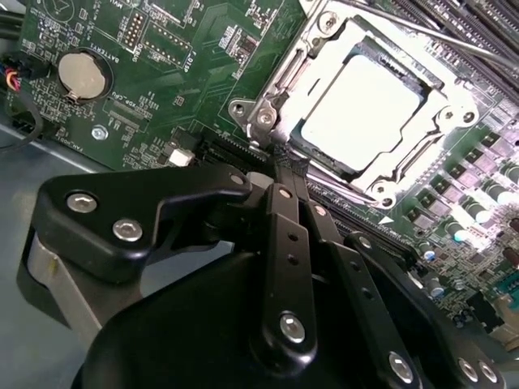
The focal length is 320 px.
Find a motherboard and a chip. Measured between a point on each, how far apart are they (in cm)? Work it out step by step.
Motherboard: at (179, 73), depth ≈ 14.4 cm
Chip: at (361, 109), depth ≈ 14.2 cm
Offset across the image ≈ 8.3 cm
Depth offset = 14.4 − 14.2 = 0.2 cm
Total distance = √(offset across the image² + depth offset²) = √(8.3² + 0.2²) = 8.3 cm
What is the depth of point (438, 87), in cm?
14.4
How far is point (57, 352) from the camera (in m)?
0.227
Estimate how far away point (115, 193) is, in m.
0.081
